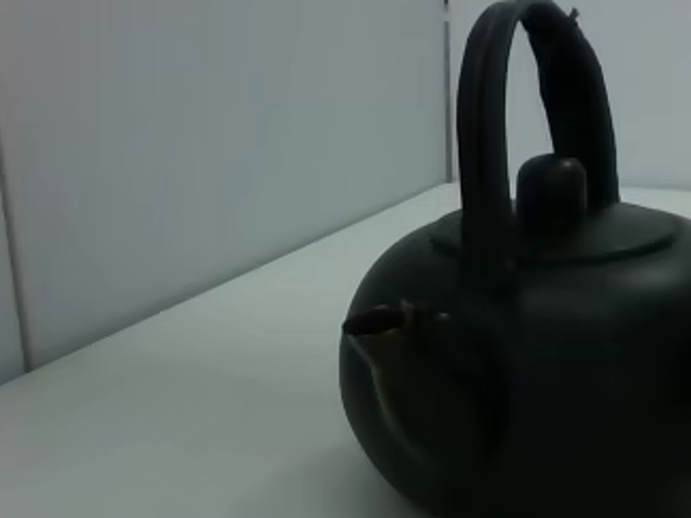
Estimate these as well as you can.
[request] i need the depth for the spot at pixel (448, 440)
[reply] 0.371 m
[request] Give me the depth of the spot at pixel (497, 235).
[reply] 0.369 m
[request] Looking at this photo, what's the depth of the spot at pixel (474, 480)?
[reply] 0.374 m
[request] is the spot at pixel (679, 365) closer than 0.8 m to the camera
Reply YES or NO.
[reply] YES
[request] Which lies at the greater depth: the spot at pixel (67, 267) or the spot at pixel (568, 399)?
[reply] the spot at pixel (67, 267)
